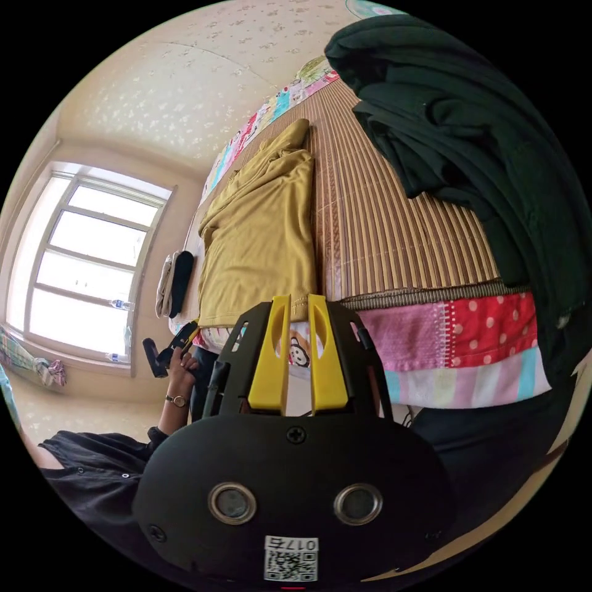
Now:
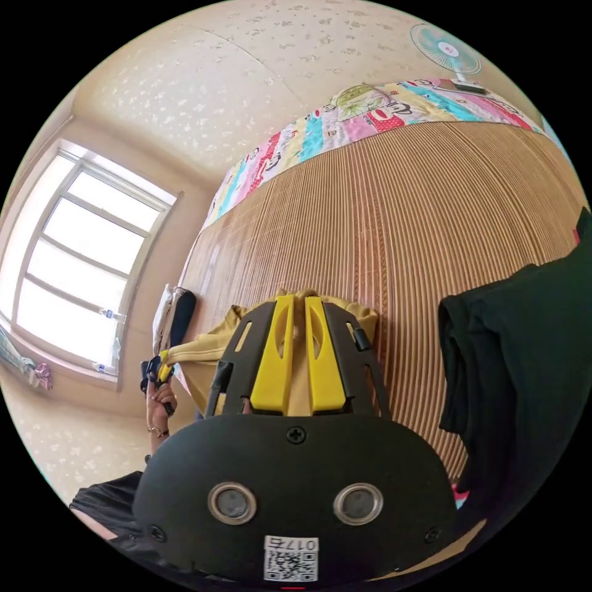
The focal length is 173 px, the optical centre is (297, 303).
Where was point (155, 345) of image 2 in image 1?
[158, 304]
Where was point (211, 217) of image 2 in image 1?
[205, 197]
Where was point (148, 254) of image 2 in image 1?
[150, 245]
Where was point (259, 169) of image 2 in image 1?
[240, 144]
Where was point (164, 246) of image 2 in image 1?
[165, 235]
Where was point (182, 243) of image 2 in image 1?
[182, 231]
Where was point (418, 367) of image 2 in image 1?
[367, 182]
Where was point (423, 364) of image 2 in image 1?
[371, 179]
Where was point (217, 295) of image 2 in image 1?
hidden
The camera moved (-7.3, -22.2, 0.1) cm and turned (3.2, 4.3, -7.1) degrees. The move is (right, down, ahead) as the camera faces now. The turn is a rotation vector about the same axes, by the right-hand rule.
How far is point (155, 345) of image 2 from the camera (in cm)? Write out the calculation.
In image 1: (158, 304)
Lens distortion: too large to triangulate
Depth by eye ≈ 59.4 cm
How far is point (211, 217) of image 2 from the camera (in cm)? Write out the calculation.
In image 1: (205, 197)
Lens distortion: too large to triangulate
Depth by eye ≈ 101.8 cm
